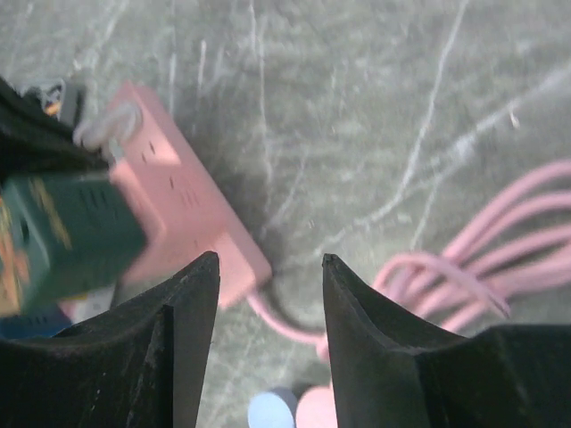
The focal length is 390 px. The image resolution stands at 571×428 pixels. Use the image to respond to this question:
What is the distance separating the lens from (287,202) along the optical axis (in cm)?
29.7

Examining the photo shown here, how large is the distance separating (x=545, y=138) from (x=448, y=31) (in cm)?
9.2

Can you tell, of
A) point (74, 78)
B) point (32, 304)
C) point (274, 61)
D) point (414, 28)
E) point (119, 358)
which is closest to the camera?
point (119, 358)

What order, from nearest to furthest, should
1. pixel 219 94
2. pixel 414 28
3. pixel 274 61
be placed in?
1. pixel 414 28
2. pixel 274 61
3. pixel 219 94

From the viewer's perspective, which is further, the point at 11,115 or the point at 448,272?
the point at 11,115

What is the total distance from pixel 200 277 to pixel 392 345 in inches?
2.72

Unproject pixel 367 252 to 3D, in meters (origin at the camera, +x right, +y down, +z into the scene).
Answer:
(0.055, 0.026, 0.261)

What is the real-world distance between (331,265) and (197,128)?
26.6 cm

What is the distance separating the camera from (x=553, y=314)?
204 mm

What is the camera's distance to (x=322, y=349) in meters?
0.268

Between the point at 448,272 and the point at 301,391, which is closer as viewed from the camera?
the point at 448,272

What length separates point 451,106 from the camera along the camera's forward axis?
0.243 metres

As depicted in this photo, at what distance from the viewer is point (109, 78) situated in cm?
43.8

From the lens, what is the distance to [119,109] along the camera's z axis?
0.296 metres

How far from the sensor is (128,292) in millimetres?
381

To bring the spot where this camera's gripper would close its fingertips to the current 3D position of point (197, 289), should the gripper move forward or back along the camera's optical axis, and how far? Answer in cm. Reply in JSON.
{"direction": "back", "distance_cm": 3.8}

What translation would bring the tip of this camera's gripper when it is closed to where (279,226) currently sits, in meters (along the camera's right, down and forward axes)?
(0.002, -0.008, 0.150)

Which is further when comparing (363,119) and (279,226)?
(279,226)

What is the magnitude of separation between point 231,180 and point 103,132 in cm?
10.7

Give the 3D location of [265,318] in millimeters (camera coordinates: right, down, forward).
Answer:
(-15, 79, 294)

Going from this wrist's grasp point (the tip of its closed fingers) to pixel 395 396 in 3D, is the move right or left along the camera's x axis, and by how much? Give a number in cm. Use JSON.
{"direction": "right", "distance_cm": 2.2}

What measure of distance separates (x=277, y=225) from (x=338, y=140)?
7.8 centimetres

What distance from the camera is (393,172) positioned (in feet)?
0.844

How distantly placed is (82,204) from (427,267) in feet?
0.676

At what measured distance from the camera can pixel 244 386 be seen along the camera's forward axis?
0.984ft

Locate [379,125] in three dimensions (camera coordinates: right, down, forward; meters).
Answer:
(0.065, -0.061, 0.266)

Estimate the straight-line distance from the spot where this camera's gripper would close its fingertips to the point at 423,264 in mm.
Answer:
123
